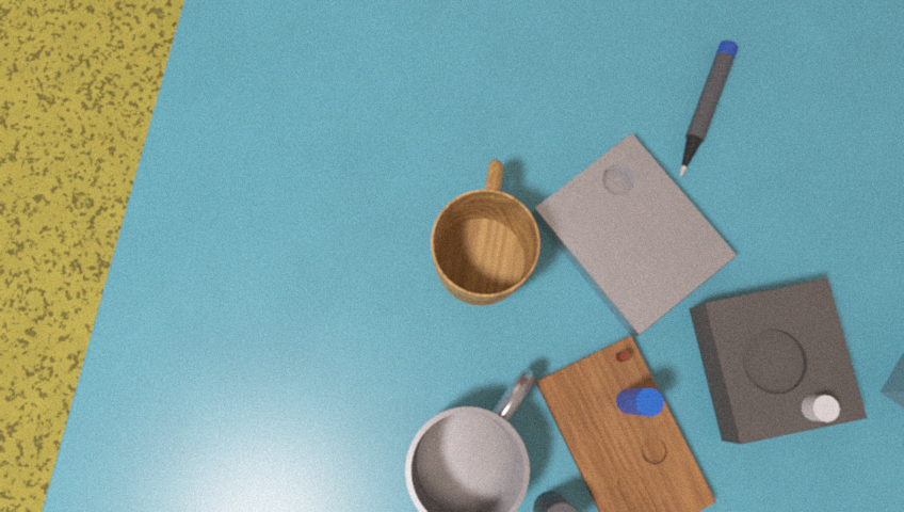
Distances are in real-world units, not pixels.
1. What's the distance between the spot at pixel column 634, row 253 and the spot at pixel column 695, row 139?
0.101 m
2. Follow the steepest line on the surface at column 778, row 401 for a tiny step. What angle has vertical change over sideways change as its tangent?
0°
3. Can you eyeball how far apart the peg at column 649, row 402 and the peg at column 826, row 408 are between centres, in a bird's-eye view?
0.118 m
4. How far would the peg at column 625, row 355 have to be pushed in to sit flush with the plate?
0.015 m
